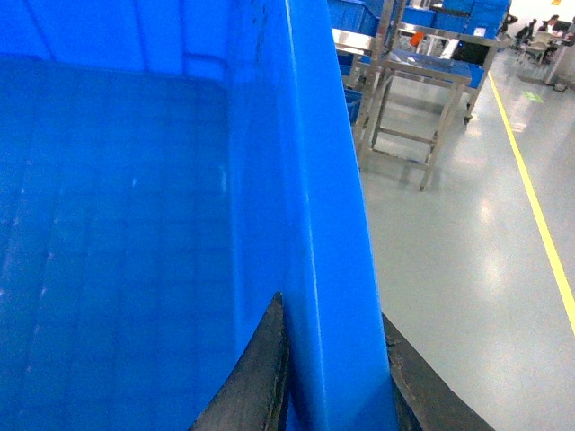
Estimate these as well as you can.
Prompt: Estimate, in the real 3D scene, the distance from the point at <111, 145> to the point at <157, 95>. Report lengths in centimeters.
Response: ~5 centimeters.

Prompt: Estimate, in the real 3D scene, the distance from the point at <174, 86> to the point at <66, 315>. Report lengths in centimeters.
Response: ~18 centimeters.

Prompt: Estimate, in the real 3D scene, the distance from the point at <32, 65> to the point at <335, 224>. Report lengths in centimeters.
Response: ~32 centimeters.

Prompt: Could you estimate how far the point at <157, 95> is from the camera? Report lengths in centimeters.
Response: ~27 centimeters.

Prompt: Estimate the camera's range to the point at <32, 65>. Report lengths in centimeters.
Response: ~28 centimeters.

